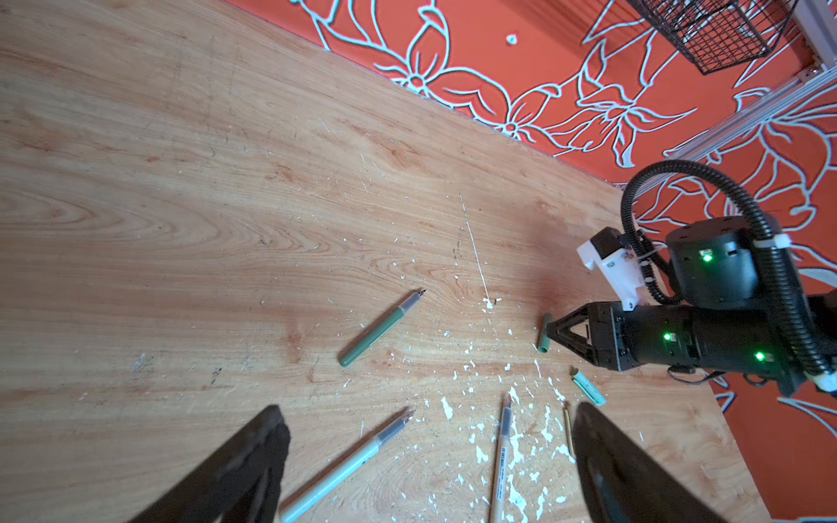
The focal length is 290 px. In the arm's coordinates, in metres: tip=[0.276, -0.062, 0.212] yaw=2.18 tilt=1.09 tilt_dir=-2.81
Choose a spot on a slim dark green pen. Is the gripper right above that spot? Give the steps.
Slim dark green pen: at (396, 314)
Spot straight below the gripper: (311, 437)
Offset right in the picture ≈ 0.068 m
Offset up in the picture ≈ 0.108 m
Picture right, in the arm's axes = (cos(yaw), sin(yaw)) = (cos(2.18), sin(2.18)) = (-0.572, 0.820)
Picture up, in the arm's axes = (-sin(yaw), cos(yaw)) = (-0.820, -0.572)
Move = offset right × picture right + offset up × picture up = 0.068 × (-0.572, 0.820) + 0.108 × (-0.820, -0.572) = (-0.127, -0.006) m
Target = tip + move = (0.276, -0.062) + (-0.127, -0.006) = (0.149, -0.068) m
Length of the move = √((-0.127)² + (-0.006)²) = 0.127 m
Lined up (within 0.02 m)? 0.127 ≥ 0.02, so no
